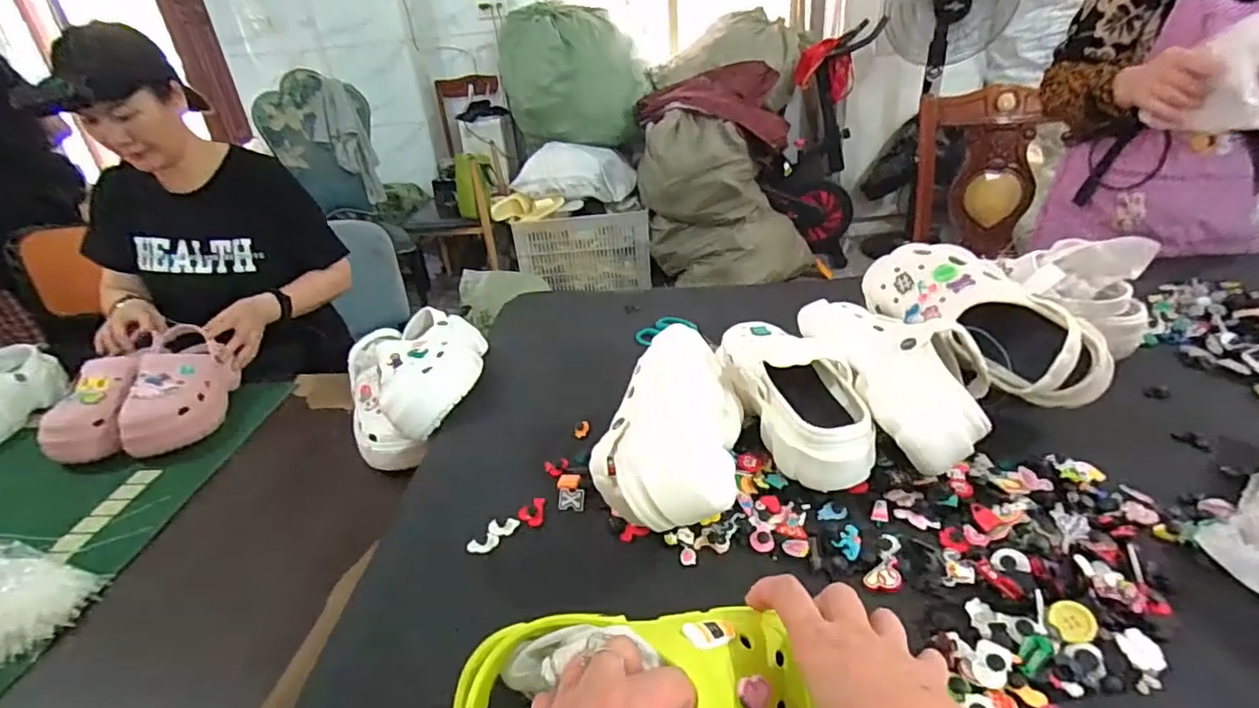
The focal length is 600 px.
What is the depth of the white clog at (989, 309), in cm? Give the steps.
Edge pixels: (883, 255), (1105, 393)
True size ≈ 28.9 cm
Size in pixels = √((1105 - 883)² + (393 - 255)²) = 261 px
Distance = focal length × true size / size in pixels = 600 × 28.9 / 261 = 66.4 cm
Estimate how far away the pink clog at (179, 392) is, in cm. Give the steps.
Edge pixels: (188, 324), (140, 459)
True size ≈ 22.8 cm
Size in pixels = √((188 - 140)² + (459 - 324)²) = 143 px
Distance = focal length × true size / size in pixels = 600 × 22.8 / 143 = 95.7 cm
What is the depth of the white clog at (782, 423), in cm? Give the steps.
Edge pixels: (757, 321), (846, 489)
True size ≈ 20.8 cm
Size in pixels = √((846 - 757)² + (489 - 321)²) = 190 px
Distance = focal length × true size / size in pixels = 600 × 20.8 / 190 = 65.7 cm
